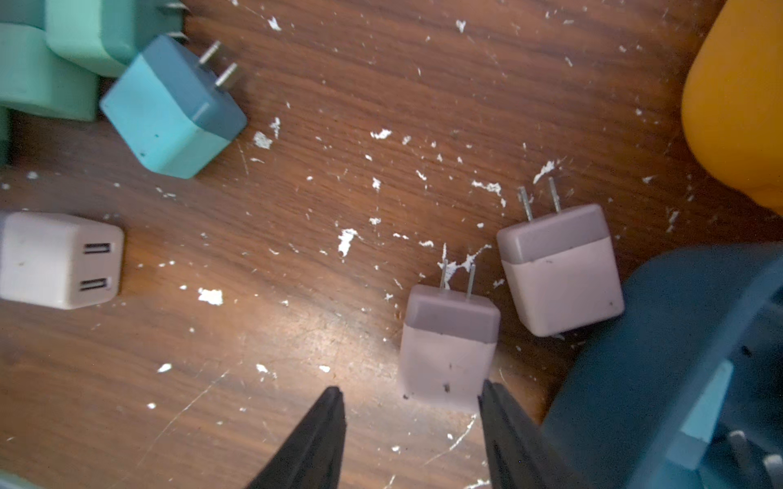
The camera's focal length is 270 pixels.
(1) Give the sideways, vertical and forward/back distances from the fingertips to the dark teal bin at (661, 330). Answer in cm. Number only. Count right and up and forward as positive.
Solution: [9.0, 2.0, 1.2]
